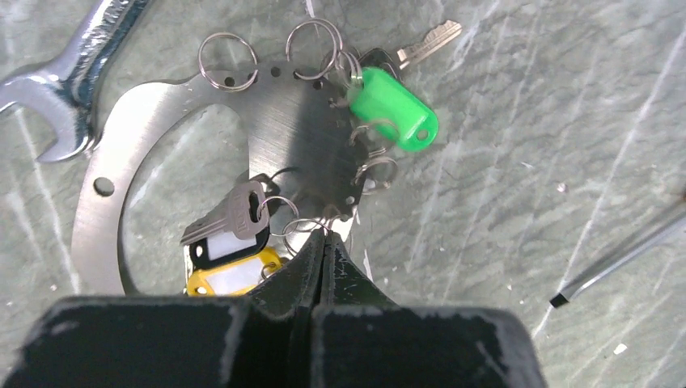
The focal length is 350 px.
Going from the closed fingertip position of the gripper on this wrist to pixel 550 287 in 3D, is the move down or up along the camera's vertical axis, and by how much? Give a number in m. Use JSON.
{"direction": "down", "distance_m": 0.041}

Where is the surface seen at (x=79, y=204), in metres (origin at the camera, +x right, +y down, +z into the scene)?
(-0.120, 0.004, 0.158)

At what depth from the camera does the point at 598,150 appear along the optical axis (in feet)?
0.61

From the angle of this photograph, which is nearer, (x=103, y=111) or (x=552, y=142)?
(x=103, y=111)

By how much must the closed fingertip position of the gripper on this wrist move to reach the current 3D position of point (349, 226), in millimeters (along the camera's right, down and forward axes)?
(10, -2, 31)

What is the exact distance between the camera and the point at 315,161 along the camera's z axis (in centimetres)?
16.2

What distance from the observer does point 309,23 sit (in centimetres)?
14.3

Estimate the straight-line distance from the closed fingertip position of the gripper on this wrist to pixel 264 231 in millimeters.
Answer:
34

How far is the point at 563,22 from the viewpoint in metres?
0.16

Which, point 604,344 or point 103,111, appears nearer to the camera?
point 103,111

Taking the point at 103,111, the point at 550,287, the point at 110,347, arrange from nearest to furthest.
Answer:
the point at 110,347 < the point at 103,111 < the point at 550,287

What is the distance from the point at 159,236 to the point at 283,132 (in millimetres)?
80

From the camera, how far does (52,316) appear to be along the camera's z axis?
0.03 m

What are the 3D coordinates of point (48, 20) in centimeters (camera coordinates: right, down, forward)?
(-11.0, -6.6, 12.9)

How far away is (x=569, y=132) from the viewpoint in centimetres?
18.0

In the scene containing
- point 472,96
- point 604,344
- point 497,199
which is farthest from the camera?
point 604,344

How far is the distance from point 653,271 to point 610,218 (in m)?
0.06

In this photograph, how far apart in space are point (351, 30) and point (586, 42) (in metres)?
0.11

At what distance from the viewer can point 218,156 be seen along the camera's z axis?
0.520ft

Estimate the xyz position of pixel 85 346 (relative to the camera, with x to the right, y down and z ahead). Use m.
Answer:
(-0.023, 0.014, 0.031)

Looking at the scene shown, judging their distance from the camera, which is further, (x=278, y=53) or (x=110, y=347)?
(x=278, y=53)

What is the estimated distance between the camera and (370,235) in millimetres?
187

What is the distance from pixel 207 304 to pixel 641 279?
0.30 meters

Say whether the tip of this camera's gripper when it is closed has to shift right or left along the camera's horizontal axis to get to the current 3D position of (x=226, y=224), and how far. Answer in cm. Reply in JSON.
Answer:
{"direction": "left", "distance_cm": 4.7}

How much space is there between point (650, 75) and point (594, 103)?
31 mm

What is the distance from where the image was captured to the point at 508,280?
8.46 inches

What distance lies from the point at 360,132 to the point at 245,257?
8.0 centimetres
